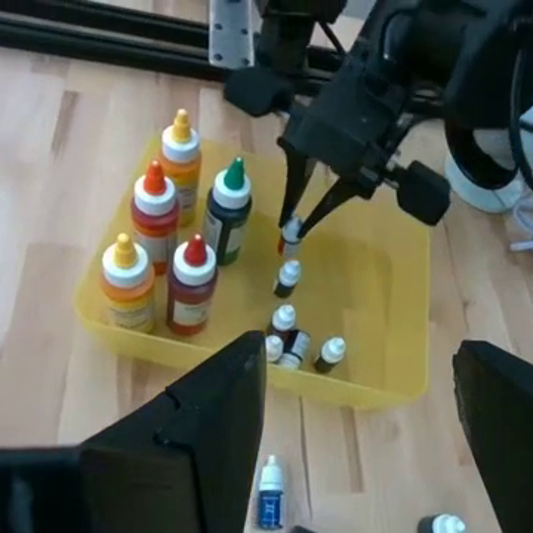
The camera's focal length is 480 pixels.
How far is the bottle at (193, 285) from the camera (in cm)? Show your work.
True span ≈ 3.0 cm
Endpoints: (170, 280), (213, 290)
Apparent span = √((213 - 170)² + (290 - 280)²) = 44 px
Distance = focal length × true span / apparent span = 480 × 3.0 / 44 = 32.7 cm
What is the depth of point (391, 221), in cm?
47.9
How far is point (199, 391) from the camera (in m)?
0.074
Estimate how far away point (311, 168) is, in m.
0.383
